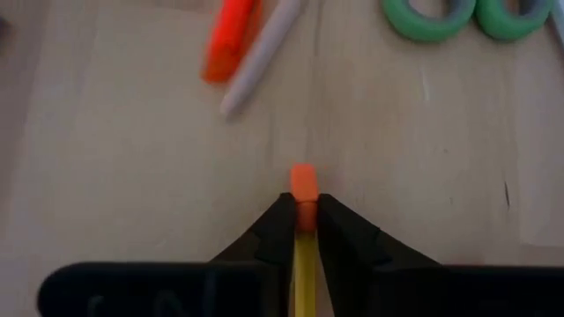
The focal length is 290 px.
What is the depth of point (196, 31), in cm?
12.6
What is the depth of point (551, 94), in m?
0.13
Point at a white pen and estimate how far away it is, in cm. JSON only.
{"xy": [260, 57], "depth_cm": 12.4}
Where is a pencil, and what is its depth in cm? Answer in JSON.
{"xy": [303, 187], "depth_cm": 10.4}
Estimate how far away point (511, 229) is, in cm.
12.0
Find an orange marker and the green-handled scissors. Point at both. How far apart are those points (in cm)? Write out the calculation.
Orange marker: at (231, 40), depth: about 11.3 cm
Green-handled scissors: at (458, 18), depth: about 12.7 cm
Offset in the image plane: about 10.1 cm
Depth offset = 12.7 - 11.3 = 1.4 cm
Total distance = sqrt(offset in the image plane^2 + depth offset^2) = sqrt(10.1^2 + 1.4^2) = 10.2 cm
